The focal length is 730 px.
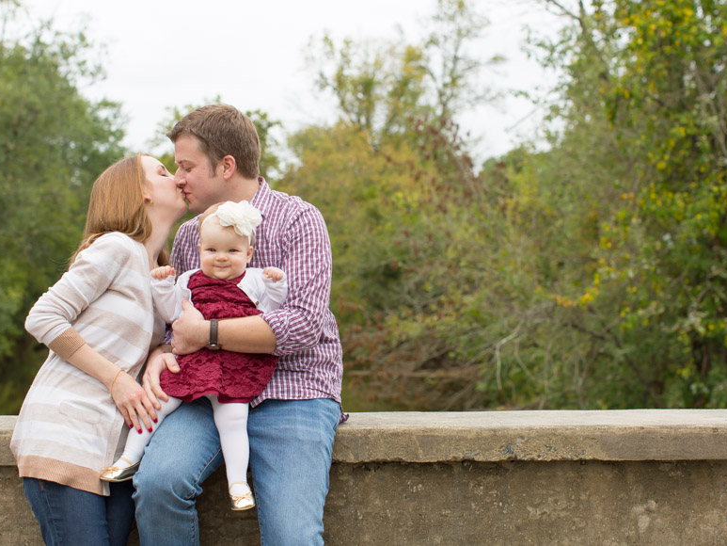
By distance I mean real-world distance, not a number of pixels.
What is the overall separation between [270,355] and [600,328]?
6.91m

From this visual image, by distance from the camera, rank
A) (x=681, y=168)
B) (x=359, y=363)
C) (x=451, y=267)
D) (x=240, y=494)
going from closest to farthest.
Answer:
(x=240, y=494) < (x=681, y=168) < (x=451, y=267) < (x=359, y=363)

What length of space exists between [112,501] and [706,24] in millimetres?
6739

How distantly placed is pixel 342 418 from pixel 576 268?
22.6 feet

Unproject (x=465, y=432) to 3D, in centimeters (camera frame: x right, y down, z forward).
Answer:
(34, 53, 244)

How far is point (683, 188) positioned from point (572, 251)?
1.99 metres

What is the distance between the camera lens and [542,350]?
8.66 metres

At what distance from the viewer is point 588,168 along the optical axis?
8.51m

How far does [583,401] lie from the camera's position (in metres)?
8.74

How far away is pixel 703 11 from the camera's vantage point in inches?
270

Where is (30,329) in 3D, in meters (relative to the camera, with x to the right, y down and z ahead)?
(-0.98, 0.17, 2.16)

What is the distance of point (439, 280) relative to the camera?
32.9 feet

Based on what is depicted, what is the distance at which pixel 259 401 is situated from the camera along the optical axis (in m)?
2.38

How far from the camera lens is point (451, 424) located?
8.19ft

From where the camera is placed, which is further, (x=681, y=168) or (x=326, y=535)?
(x=681, y=168)

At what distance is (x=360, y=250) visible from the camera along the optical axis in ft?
49.0

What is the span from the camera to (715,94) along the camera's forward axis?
6.82 meters

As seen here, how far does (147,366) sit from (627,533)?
1.72 m

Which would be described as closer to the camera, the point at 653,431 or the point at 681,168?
the point at 653,431

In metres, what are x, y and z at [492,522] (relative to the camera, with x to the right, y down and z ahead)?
(0.44, 0.86, 2.52)

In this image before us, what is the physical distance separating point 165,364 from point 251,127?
0.95 metres

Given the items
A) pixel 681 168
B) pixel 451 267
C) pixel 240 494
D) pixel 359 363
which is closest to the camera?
pixel 240 494
